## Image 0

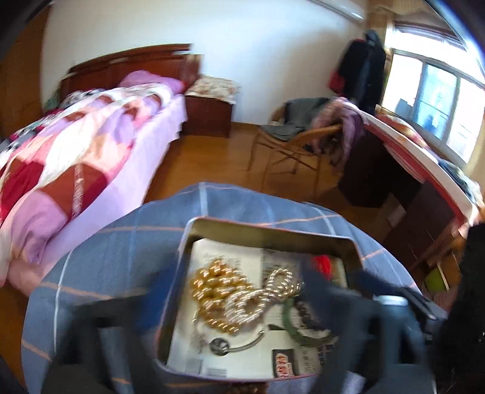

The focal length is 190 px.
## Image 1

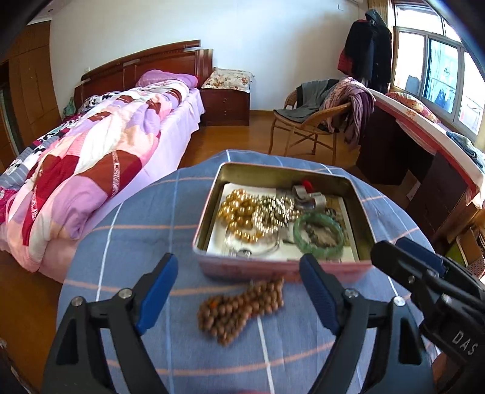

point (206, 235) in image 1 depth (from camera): 8.4 in
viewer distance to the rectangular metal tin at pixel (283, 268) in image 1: 6.4 in
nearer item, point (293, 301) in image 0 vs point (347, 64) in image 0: point (293, 301) in image 0
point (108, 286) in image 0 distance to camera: 6.0 in
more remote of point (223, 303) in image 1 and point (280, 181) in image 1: point (280, 181) in image 1
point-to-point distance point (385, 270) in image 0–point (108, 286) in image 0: 14.9 in
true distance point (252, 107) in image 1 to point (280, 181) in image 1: 87.6 in
